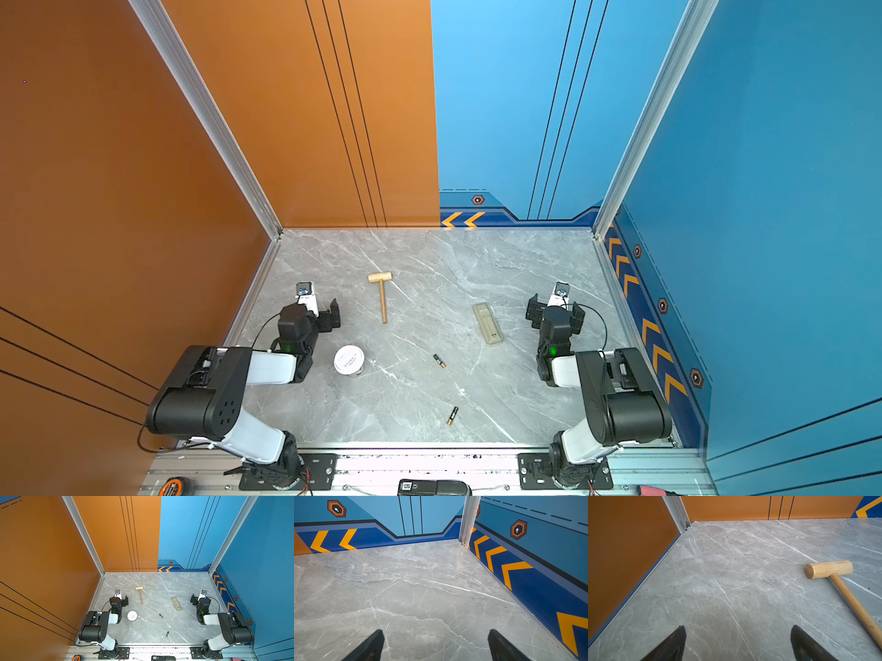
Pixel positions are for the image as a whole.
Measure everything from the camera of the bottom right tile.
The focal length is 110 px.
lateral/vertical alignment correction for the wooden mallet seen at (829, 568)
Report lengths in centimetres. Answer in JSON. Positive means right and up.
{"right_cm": 16.3, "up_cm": 0.3}
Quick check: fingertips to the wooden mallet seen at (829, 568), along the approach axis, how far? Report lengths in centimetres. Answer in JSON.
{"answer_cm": 10.9}
